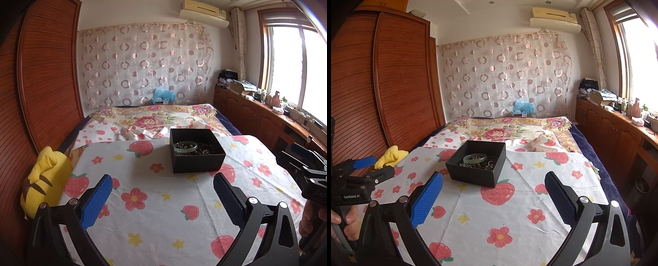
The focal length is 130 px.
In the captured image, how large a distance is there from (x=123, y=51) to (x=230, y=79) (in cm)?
182.3

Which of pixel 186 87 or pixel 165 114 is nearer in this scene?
pixel 165 114

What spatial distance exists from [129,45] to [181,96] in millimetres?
1256

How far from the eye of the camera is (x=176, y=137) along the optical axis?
14.97 inches

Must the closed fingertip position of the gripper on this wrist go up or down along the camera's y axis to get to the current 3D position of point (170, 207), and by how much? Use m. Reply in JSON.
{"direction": "down", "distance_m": 0.099}

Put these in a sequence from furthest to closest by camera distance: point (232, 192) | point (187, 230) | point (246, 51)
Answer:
1. point (246, 51)
2. point (187, 230)
3. point (232, 192)

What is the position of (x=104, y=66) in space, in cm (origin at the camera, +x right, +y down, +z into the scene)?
(-96.2, -118.0, 164.1)

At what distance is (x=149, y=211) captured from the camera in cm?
21.4

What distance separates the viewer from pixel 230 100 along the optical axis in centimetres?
171.5

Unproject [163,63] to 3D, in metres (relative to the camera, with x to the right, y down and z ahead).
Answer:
(-0.002, -1.236, 1.793)

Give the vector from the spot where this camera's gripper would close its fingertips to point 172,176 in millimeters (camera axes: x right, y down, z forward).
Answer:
(22, 54, 162)

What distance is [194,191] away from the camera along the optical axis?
0.26 meters

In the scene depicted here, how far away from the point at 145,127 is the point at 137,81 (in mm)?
1210

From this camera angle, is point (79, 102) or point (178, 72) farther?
point (178, 72)

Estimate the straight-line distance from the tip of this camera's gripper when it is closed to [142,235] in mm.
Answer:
143

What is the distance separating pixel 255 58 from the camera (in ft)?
4.22

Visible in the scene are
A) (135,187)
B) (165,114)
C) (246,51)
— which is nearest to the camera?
(135,187)

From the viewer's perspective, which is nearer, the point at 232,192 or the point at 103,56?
the point at 232,192

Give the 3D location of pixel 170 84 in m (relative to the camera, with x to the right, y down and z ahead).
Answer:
(0.131, -0.931, 2.015)

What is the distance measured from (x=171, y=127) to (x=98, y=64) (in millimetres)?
1695

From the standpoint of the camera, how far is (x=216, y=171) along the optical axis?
0.985 ft

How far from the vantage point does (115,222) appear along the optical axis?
0.18 m

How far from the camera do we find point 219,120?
123.2 cm

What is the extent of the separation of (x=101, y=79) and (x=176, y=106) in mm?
1367

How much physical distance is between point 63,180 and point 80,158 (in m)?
0.25

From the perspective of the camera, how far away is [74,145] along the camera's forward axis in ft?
2.16

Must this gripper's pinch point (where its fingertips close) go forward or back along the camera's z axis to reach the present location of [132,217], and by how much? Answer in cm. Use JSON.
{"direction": "forward", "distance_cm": 6.9}
